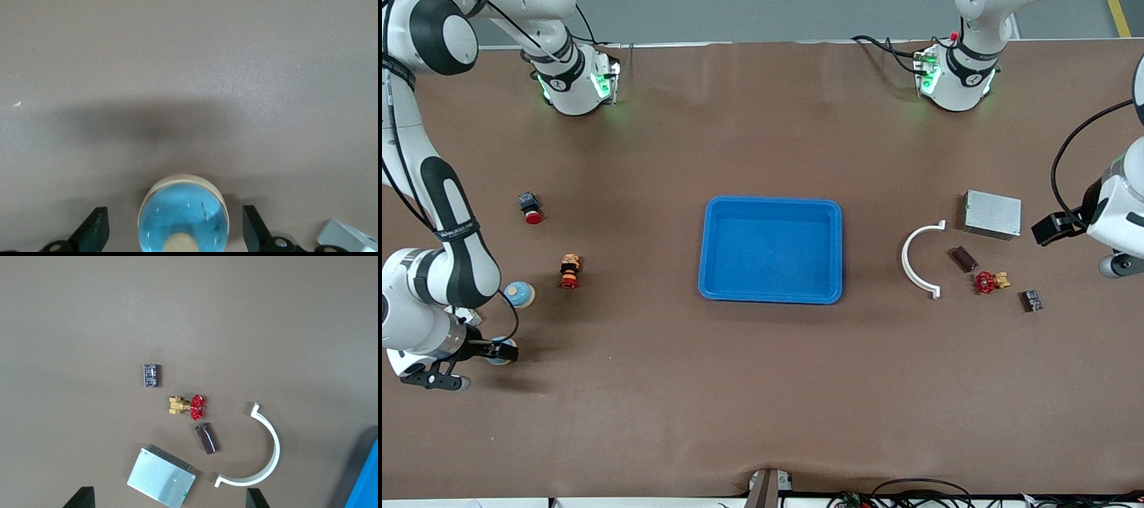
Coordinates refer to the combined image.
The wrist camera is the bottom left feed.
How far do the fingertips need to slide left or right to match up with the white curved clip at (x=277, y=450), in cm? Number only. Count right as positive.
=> 18.9
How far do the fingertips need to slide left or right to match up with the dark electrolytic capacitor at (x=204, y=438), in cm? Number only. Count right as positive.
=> 4.7
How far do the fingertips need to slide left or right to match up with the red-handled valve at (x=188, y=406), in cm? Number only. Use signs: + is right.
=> 1.4
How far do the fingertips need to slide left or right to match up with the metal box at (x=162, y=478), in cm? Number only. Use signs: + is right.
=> -4.3
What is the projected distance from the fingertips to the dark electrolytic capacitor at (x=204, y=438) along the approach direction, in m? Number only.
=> 0.368
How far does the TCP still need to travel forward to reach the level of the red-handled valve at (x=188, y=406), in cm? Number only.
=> 36.5
